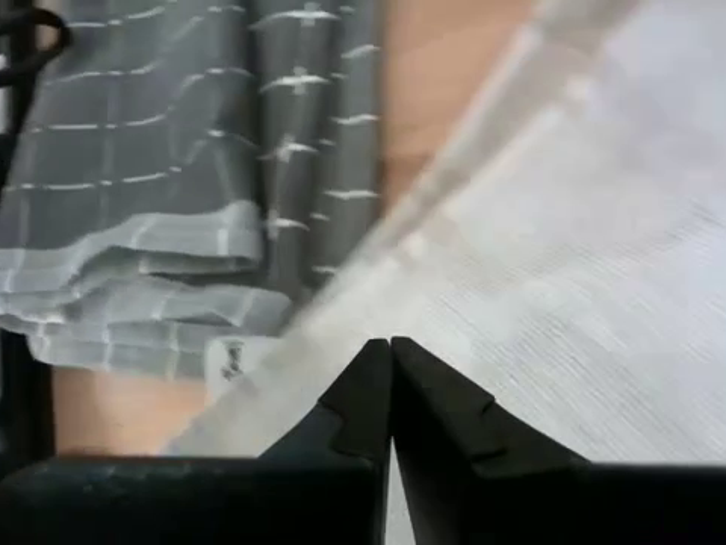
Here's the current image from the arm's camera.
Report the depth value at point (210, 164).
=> ~0.185 metres
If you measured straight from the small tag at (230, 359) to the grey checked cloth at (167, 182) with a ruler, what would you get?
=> ~0.077 metres
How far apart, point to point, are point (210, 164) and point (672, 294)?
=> ~0.167 metres
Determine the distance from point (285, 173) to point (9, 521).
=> ~0.158 metres
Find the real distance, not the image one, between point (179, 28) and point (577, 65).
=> ~0.172 metres
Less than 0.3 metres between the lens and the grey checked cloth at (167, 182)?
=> yep
